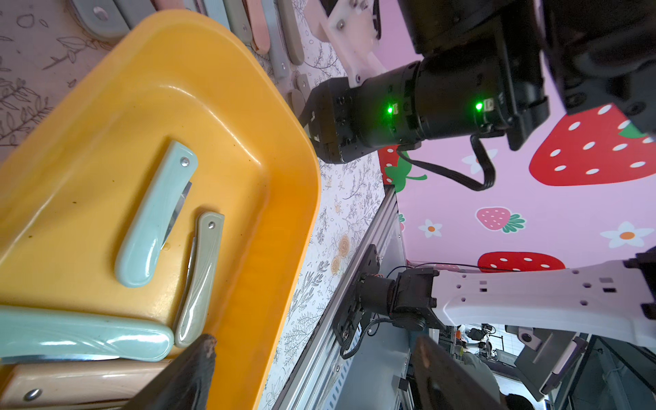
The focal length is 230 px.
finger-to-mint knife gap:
13.8 centimeters
